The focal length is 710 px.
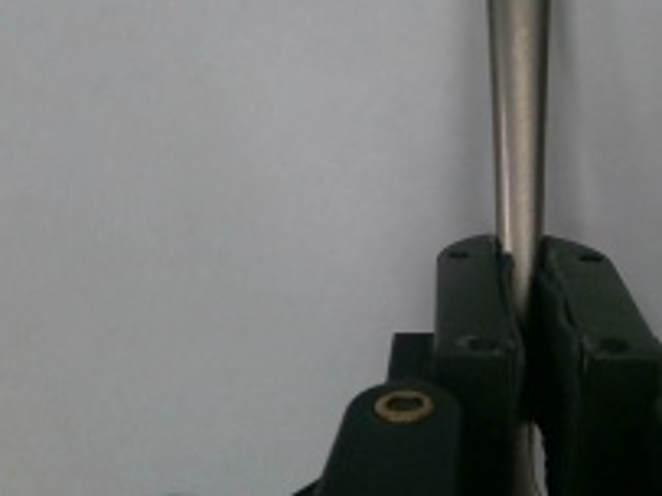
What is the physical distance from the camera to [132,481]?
4.75 inches

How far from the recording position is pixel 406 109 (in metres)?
0.120

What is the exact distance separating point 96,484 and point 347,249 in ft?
0.181

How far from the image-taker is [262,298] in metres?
0.121

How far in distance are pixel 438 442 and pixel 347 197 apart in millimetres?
63

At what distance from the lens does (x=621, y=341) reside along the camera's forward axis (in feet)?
0.230

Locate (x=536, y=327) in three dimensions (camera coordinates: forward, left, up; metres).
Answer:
(0.088, -0.026, -0.010)

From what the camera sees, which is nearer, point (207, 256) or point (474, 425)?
point (474, 425)

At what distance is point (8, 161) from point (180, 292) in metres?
0.037

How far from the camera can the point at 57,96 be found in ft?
0.422

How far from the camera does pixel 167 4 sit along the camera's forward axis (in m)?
0.128

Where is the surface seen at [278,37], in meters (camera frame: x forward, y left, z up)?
(0.124, 0.008, 0.036)

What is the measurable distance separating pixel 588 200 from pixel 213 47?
0.069 meters

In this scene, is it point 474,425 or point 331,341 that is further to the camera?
point 331,341

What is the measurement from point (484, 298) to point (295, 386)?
47mm

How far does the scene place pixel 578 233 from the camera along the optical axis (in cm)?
11.4

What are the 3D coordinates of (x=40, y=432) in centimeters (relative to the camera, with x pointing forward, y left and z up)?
(12.4, 4.6, -3.0)

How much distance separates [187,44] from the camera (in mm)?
126

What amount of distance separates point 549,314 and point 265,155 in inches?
2.35

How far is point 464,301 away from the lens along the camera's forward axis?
0.081 metres
